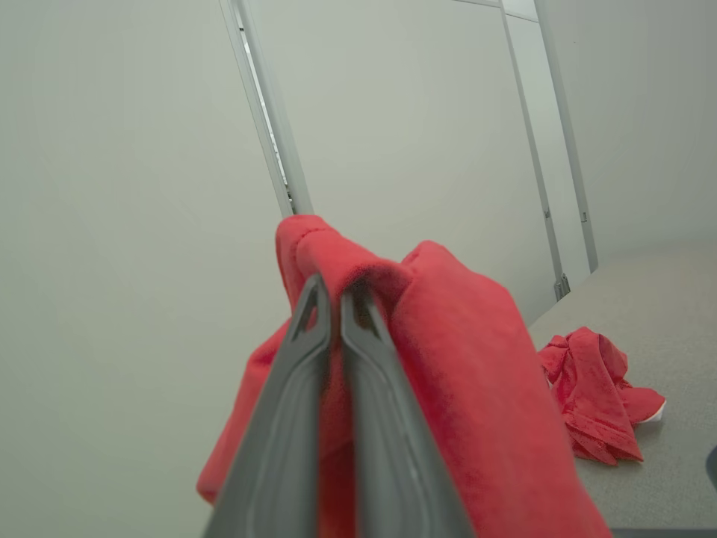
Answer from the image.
Prompt: Quick one: depth of the spot at 251,331? No need to be exact.
Response: 69 cm

Prompt: How long would a straight line from the spot at 220,389 to the spot at 72,277 be? No need to be exact.
Response: 30 cm

Prompt: Given the spot at 72,277 and the spot at 257,280, return the one farther from the camera.
Response: The spot at 257,280

Prompt: Compare the depth of the spot at 220,389 and the spot at 497,167; which is closer to the camera?
Response: The spot at 220,389

